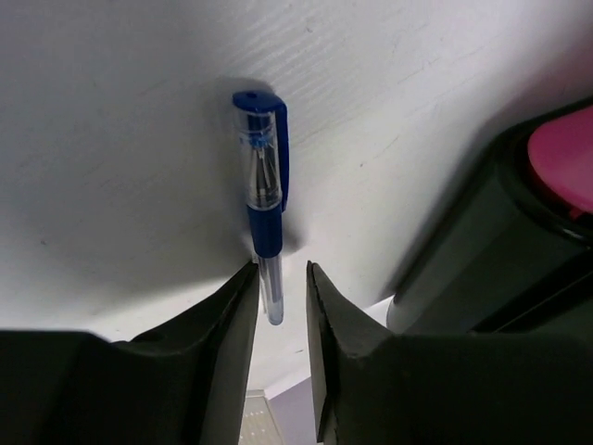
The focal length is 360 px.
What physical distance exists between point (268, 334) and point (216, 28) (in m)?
0.199

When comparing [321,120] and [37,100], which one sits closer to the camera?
[37,100]

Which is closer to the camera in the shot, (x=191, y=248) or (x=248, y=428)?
(x=191, y=248)

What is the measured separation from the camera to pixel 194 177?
93 millimetres

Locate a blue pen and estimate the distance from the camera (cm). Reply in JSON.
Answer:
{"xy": [264, 185], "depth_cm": 9.6}

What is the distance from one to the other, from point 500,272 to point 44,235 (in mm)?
175

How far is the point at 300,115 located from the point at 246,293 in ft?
0.192

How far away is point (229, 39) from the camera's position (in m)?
0.068

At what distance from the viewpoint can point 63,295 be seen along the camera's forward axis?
0.107 metres

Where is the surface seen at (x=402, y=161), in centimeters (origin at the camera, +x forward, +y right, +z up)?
(13.4, 3.9, 2.5)

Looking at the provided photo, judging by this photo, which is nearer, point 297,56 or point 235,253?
point 297,56

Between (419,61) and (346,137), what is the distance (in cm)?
2.8

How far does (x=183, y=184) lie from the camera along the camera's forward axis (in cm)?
9.3

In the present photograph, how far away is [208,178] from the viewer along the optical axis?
0.095 metres

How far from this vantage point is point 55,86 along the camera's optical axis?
61mm

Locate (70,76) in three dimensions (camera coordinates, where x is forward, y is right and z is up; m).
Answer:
(0.061, -0.038, 0.026)

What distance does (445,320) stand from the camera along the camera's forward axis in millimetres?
222

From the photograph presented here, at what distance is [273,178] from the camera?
0.095 metres
